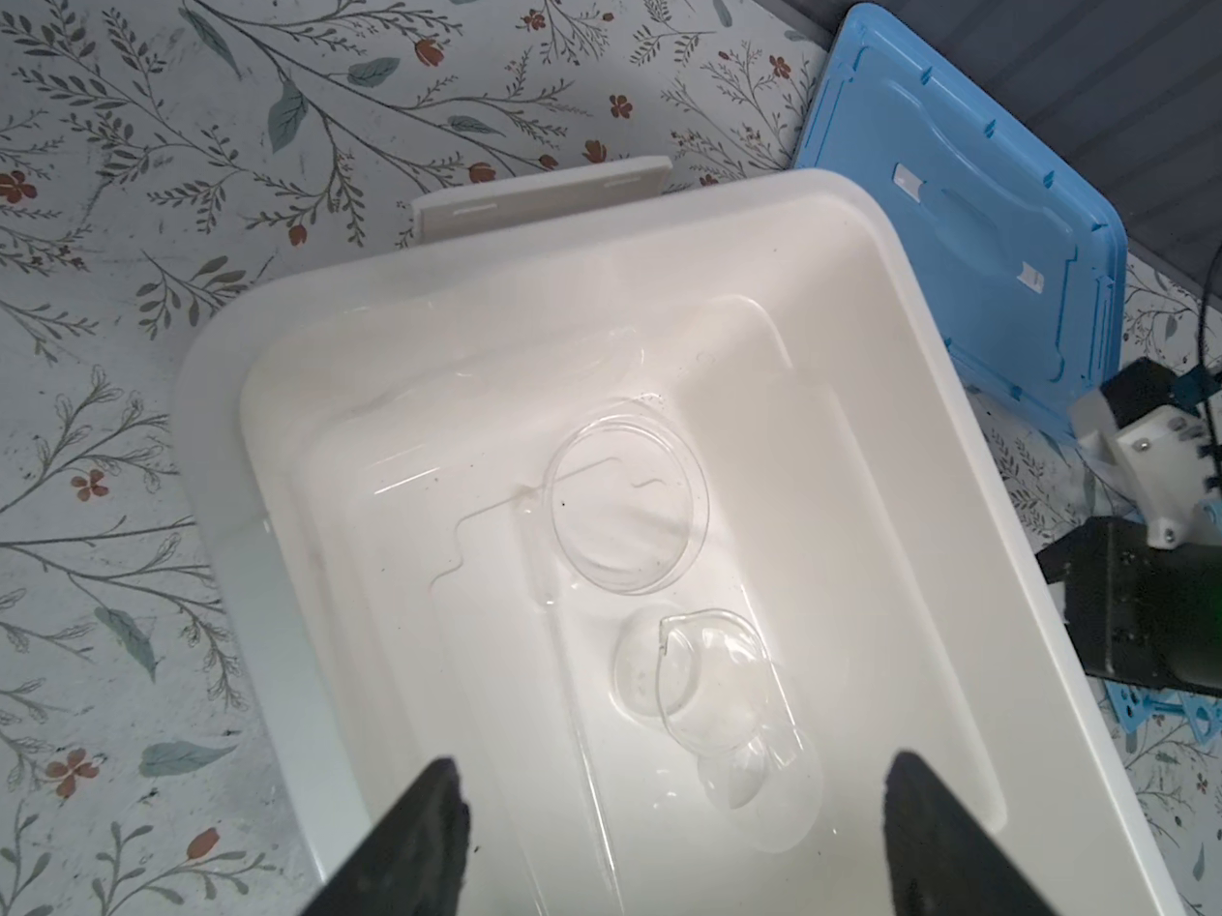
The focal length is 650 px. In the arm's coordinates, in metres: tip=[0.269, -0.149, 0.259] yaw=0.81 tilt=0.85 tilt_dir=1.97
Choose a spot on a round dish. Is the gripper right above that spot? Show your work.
Round dish: at (625, 506)
Where the gripper would land: (450, 687)
Gap right in the picture ~ 0.086 m
Gap up in the picture ~ 0.086 m
Picture right, in the arm's axes = (cos(yaw), sin(yaw)) = (cos(0.81), sin(0.81)) = (0.689, 0.724)
Picture up, in the arm's axes = (-sin(yaw), cos(yaw)) = (-0.724, 0.689)
Move = gap right * picture right + gap up * picture up = 0.086 * (0.689, 0.724) + 0.086 * (-0.724, 0.689) = (-0.003, 0.122) m
Target = tip + move = (0.269, -0.149) + (-0.003, 0.122) = (0.266, -0.027) m
Distance to move = sqrt((-0.003)**2 + 0.122**2) = 0.122 m
Lined up (within 0.02 m)? 0.122 >= 0.02, so no
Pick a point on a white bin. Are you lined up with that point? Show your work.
White bin: at (223, 385)
Where the gripper would land: (450, 687)
Gap right in the picture ~ -0.077 m
Gap up in the picture ~ 0.073 m
Picture right, in the arm's axes = (cos(yaw), sin(yaw)) = (cos(0.81), sin(0.81)) = (0.689, 0.724)
Picture up, in the arm's axes = (-sin(yaw), cos(yaw)) = (-0.724, 0.689)
Move = gap right * picture right + gap up * picture up = -0.077 * (0.689, 0.724) + 0.073 * (-0.724, 0.689) = (-0.106, -0.005) m
Target = tip + move = (0.269, -0.149) + (-0.106, -0.005) = (0.163, -0.154) m
Distance to move = sqrt((-0.106)**2 + (-0.005)**2) = 0.106 m
Lined up (within 0.02 m)? 0.106 >= 0.02, so no
